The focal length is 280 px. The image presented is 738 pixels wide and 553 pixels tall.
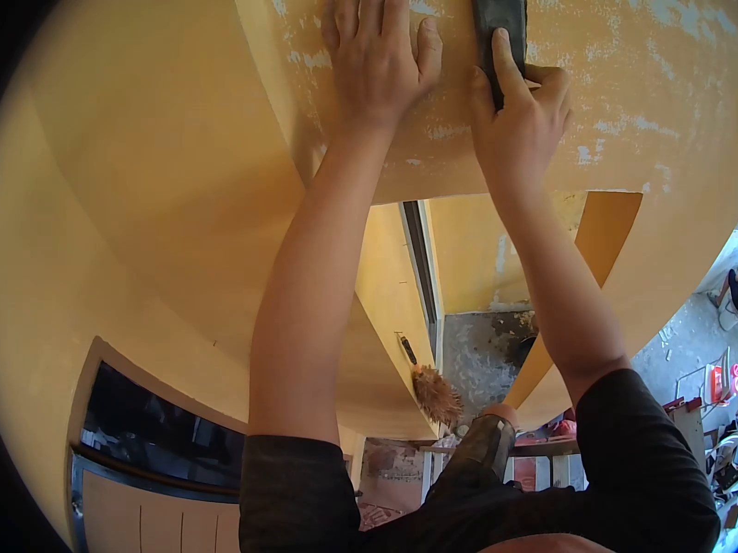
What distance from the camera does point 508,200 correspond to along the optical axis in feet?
0.703

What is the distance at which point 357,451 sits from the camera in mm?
1945

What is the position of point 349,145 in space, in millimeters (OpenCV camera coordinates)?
(-19, -108, 218)

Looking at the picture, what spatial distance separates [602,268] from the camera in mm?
354

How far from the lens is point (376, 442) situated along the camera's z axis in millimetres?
2123

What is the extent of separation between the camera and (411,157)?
285 mm

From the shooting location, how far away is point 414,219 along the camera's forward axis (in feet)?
4.893

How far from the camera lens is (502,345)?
2.333 meters

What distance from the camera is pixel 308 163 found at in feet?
0.906

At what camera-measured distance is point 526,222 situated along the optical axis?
0.696 feet
